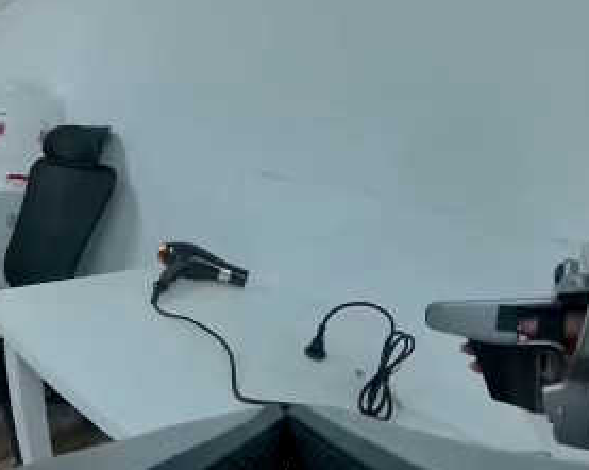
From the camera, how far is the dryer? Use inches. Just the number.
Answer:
31.5
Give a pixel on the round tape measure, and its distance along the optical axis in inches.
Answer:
not found
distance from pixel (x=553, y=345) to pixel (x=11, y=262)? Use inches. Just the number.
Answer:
62.2
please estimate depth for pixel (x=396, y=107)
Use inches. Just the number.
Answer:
29.5
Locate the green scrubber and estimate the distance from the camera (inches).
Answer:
not visible
